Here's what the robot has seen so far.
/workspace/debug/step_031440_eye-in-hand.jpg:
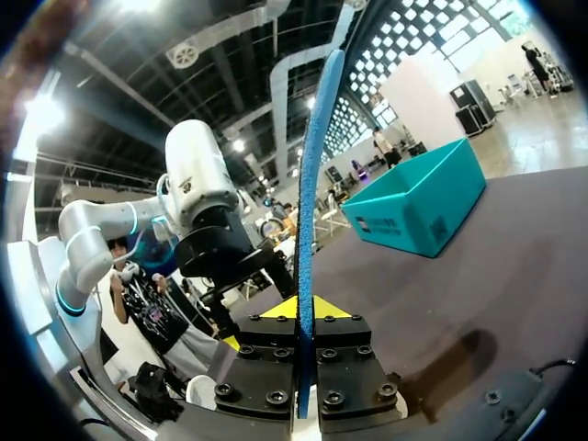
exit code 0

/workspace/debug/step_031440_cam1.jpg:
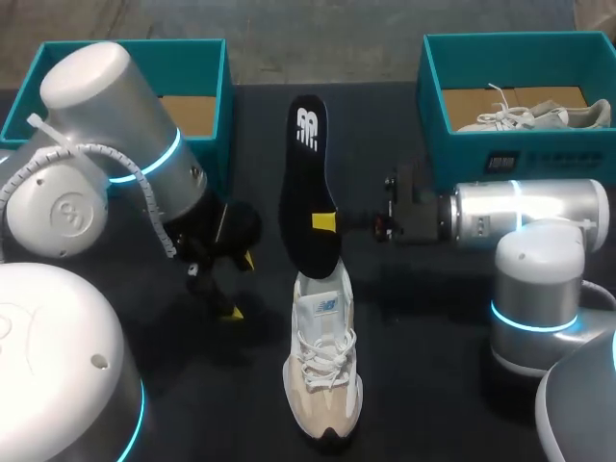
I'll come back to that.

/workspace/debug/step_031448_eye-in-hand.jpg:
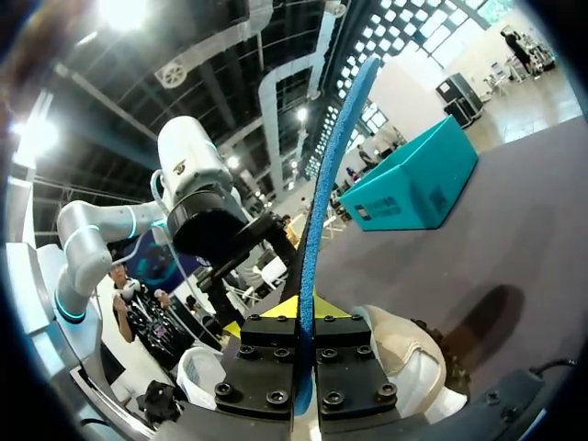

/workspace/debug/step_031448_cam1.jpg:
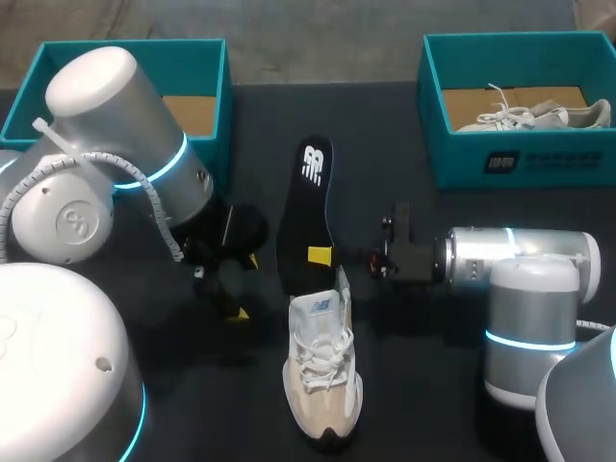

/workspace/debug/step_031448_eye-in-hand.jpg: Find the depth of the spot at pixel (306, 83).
5.58 m
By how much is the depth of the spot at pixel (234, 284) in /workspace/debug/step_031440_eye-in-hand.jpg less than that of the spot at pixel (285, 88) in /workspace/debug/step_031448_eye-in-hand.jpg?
5.15 m
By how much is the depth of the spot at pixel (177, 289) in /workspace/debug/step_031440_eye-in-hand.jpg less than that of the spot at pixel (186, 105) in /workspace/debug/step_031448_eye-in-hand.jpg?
1.50 m
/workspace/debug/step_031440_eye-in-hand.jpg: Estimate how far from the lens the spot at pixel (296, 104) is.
6.32 m
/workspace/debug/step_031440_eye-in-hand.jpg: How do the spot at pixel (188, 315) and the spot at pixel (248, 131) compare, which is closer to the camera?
the spot at pixel (188, 315)
